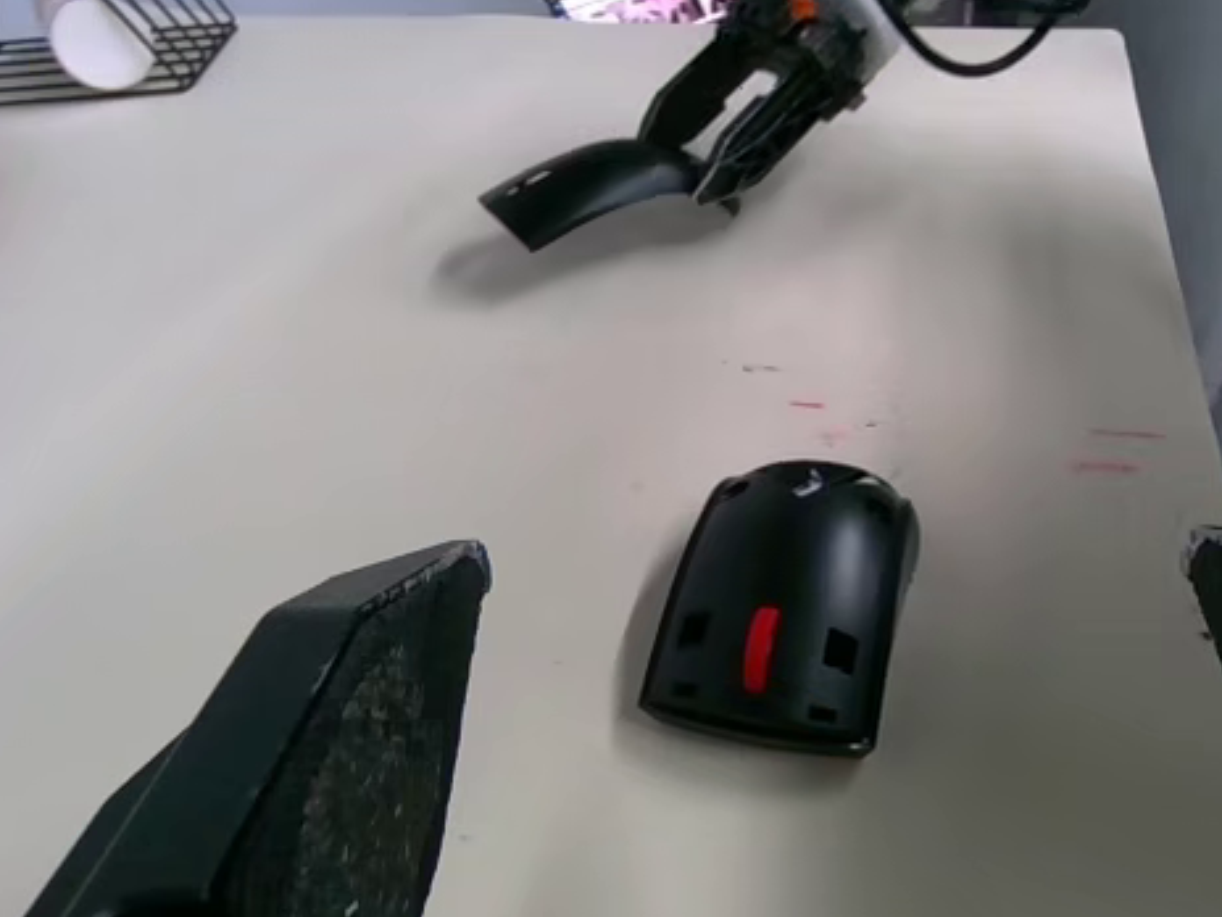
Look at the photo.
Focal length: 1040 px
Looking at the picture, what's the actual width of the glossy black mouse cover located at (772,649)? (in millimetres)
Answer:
It's about 56 mm across.
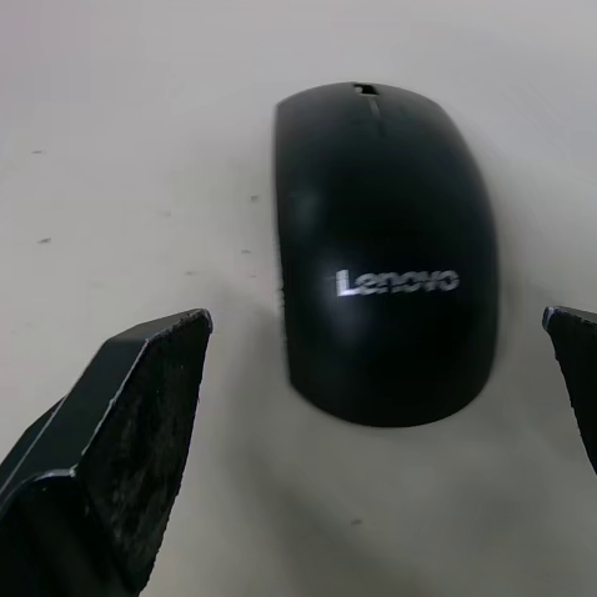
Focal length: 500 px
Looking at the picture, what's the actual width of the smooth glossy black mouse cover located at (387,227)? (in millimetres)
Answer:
It's about 53 mm across.
